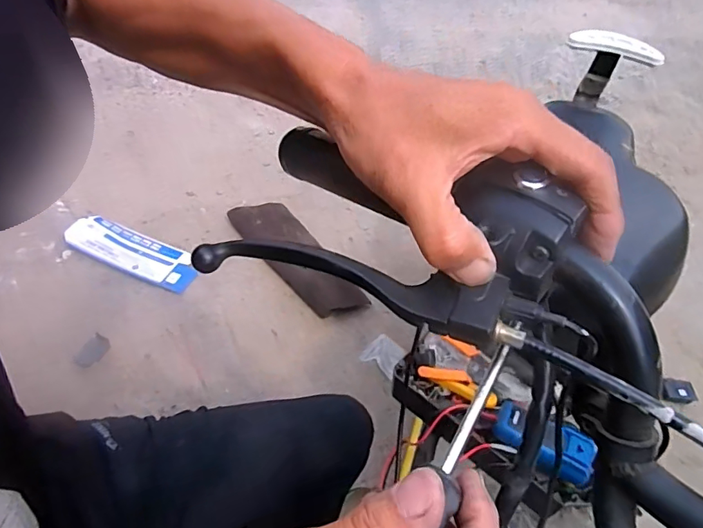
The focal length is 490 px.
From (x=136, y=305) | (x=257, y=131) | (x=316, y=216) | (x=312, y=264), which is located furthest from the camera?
(x=257, y=131)

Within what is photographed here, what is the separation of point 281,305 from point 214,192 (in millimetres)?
523

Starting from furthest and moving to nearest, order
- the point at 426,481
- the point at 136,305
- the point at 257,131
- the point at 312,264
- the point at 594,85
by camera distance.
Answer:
the point at 257,131, the point at 136,305, the point at 594,85, the point at 312,264, the point at 426,481

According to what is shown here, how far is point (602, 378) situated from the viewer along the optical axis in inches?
8.06

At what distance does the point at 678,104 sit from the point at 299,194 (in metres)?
1.905

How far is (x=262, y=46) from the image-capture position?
0.854ft

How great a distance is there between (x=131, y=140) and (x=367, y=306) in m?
1.121

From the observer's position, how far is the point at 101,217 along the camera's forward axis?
147.6 centimetres

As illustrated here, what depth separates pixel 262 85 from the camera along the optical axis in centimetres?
28.7

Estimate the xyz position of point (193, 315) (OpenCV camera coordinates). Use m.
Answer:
(-0.433, 0.142, 1.338)

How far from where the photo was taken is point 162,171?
1724mm

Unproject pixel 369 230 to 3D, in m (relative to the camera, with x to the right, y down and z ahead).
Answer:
(0.059, -0.111, 1.633)

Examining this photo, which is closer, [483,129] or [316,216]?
[483,129]

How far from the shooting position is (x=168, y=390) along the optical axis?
119.7 centimetres

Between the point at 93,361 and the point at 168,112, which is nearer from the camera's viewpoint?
the point at 93,361

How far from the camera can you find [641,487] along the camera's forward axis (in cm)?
23.5

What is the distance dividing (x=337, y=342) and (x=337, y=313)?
94 mm

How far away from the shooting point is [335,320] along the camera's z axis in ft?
4.557

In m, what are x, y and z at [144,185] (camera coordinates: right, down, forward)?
(-0.701, -0.267, 1.654)

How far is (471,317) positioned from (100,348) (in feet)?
4.039

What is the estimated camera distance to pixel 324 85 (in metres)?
0.242

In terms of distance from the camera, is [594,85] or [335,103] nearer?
[335,103]

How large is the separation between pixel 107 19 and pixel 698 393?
1565mm
